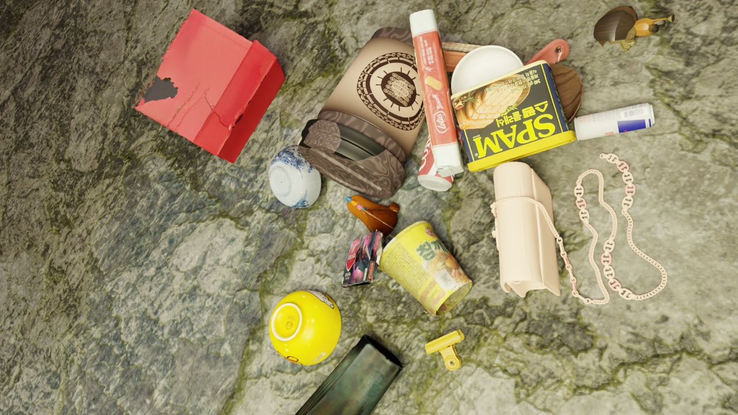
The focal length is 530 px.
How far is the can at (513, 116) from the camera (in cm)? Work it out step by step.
Edges: (461, 135), (560, 99)
Real size ≈ 13.9 cm
Size in pixels = √((560 - 461)² + (135 - 99)²) = 105 px
Depth = focal length × real size / size in pixels = 530 × 13.9 / 105 = 70.2 cm
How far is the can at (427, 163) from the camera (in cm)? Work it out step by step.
Edges: (429, 138), (429, 189)
Real size ≈ 7.8 cm
Size in pixels = 189 - 138 = 51 px
Depth = focal length × real size / size in pixels = 530 × 7.8 / 51 = 81.1 cm
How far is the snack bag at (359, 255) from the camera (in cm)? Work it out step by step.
Edges: (370, 232), (357, 285)
Real size ≈ 8.1 cm
Size in pixels = √((370 - 357)² + (285 - 232)²) = 55 px
Depth = focal length × real size / size in pixels = 530 × 8.1 / 55 = 78.1 cm
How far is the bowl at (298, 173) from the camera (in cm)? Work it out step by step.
Edges: (294, 145), (294, 207)
Real size ≈ 10.8 cm
Size in pixels = 207 - 145 = 62 px
Depth = focal length × real size / size in pixels = 530 × 10.8 / 62 = 92.3 cm
